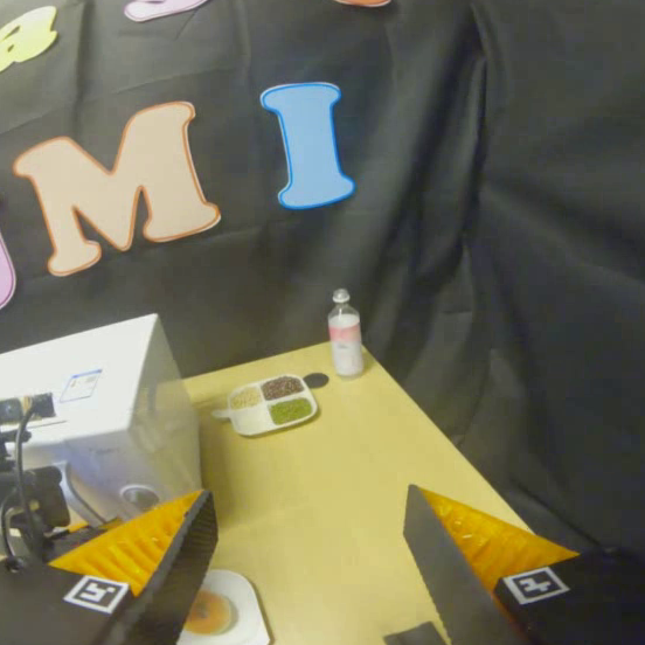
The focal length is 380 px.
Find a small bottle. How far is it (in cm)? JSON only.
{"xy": [347, 356], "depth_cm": 72.7}
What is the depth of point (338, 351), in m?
0.73
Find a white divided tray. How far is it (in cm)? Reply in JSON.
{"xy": [254, 411], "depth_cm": 69.0}
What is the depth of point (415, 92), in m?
0.61
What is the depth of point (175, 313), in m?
0.75
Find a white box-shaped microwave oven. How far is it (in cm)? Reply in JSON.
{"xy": [119, 435], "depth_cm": 33.0}
